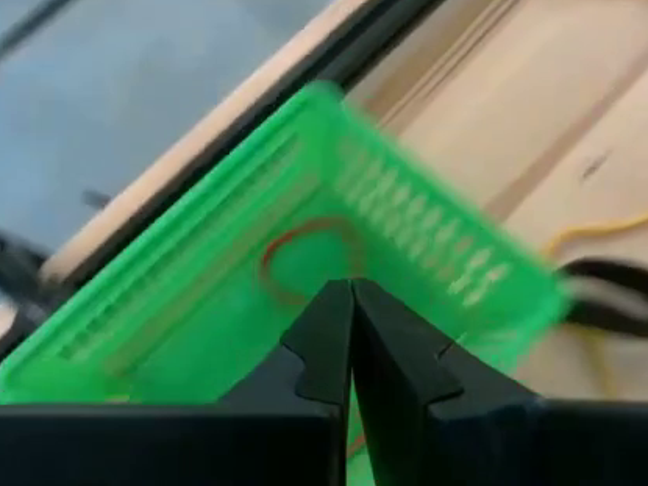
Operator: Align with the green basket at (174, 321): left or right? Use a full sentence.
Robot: Relative to the gripper, the green basket is on the left.
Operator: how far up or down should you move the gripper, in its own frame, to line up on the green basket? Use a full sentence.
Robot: The up/down offset of the green basket from the tool axis, in the gripper's own frame, is 0.059 m down.
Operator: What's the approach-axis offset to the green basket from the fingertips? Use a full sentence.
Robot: The approach depth from the fingertips to the green basket is about 0.089 m.
